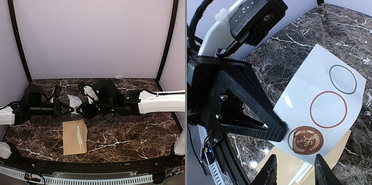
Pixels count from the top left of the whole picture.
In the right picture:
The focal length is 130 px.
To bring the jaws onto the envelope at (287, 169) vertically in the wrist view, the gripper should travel 0.18 m down.
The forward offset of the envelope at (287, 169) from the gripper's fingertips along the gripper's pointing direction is 0.10 m.
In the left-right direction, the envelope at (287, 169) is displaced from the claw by 0.02 m left.
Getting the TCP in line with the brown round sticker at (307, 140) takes 0.01 m right and 0.00 m up.
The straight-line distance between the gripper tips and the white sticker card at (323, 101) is 0.05 m.
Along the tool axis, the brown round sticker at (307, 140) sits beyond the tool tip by 0.02 m.
